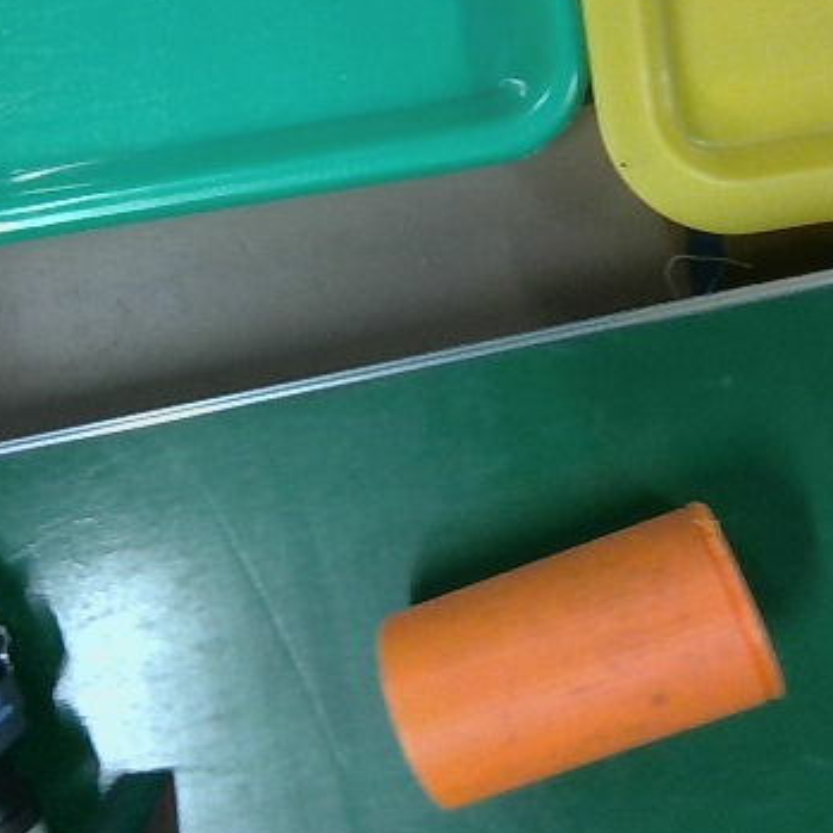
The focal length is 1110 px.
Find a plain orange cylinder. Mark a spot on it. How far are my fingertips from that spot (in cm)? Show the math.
Where the fingertips would meet: pixel (509, 788), depth ≈ 16.0 cm
Plain orange cylinder: pixel (609, 645), depth ≈ 23.7 cm
Forward = object depth − fingertip depth = 23.7 − 16.0 = 7.7 cm
Right of the fingertips ≈ 2.7 cm
Down from the fingertips ≈ -0.3 cm
Total distance = √(forward² + right² + down²) = √(7.7² + 2.7² + (-0.3)²) = 8.2 cm
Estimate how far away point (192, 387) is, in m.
0.34
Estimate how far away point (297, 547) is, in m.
0.27
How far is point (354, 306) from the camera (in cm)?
33.1
